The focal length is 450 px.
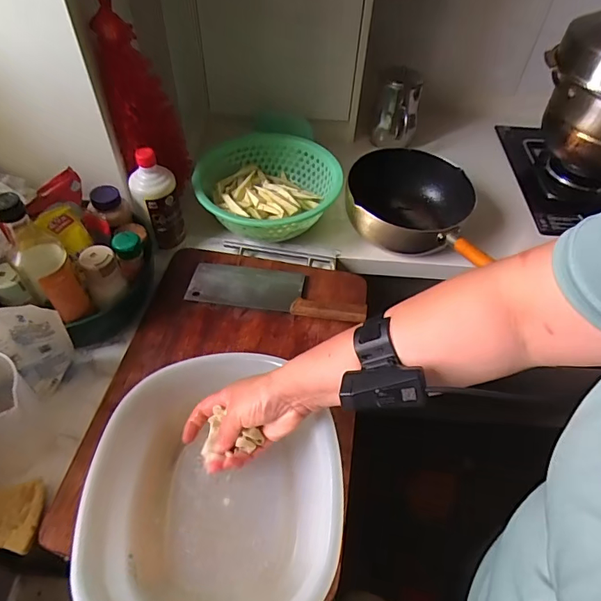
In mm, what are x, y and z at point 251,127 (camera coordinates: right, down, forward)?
(-122, -429, 1112)

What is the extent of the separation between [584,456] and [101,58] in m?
0.718

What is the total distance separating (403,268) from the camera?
85.6cm

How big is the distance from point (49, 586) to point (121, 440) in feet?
1.100

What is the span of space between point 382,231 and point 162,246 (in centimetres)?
39.9

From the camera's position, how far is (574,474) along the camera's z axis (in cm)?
21.8

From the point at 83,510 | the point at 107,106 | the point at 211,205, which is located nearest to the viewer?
the point at 83,510

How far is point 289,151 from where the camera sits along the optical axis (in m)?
0.936

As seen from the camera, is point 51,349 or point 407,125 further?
point 407,125

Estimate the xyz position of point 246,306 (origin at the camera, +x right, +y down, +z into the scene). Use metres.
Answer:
(-0.087, 0.010, 0.721)

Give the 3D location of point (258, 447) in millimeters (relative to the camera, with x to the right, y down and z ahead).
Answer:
(-46, 160, 486)

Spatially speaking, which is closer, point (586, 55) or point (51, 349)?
point (51, 349)

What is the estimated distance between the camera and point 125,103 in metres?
0.687

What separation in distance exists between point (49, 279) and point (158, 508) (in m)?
0.316

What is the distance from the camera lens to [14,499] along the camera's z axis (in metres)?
0.524

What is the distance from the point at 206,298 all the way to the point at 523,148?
2.969 ft

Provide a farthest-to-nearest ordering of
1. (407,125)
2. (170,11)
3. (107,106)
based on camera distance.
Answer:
(407,125), (170,11), (107,106)

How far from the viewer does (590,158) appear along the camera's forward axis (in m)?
0.924

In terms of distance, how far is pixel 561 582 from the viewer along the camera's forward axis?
0.206m

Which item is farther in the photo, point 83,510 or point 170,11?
point 170,11

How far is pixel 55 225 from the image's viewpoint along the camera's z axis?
0.625 meters

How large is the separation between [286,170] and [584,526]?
33.49 inches

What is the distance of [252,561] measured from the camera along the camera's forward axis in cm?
46.1
